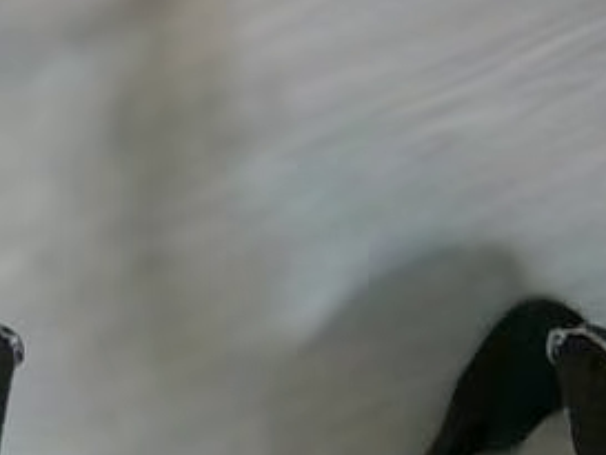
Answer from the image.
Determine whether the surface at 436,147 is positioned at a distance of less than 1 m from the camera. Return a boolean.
True
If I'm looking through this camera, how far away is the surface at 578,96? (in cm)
Around 61.2 cm.
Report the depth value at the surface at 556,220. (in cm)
Around 61.3 cm.
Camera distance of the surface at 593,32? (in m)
Around 0.613 m.
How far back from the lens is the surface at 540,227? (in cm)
Around 61.3 cm.
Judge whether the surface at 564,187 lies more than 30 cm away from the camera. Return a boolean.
True
